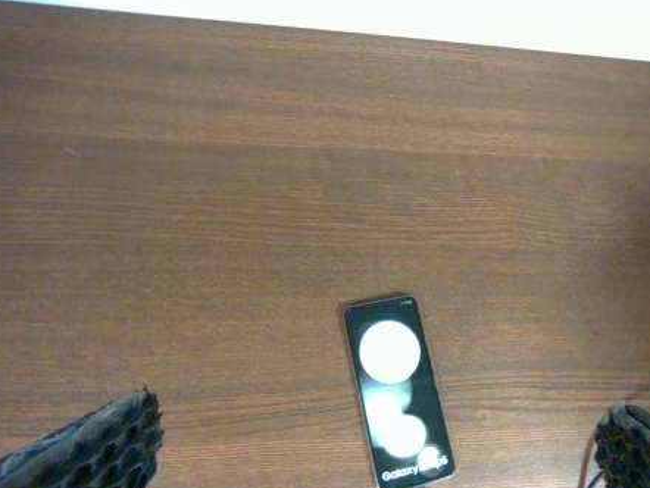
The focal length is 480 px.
Query: which way in the cam pic up or down so the jaws face the phone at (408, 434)
Result: down
Query: With 44 centimetres more along my pointing direction, would I still be short of the phone? Reply YES or NO.
Result: NO
Query: lateral offset of the phone from the gripper fingers?
Result: right 1.6 centimetres
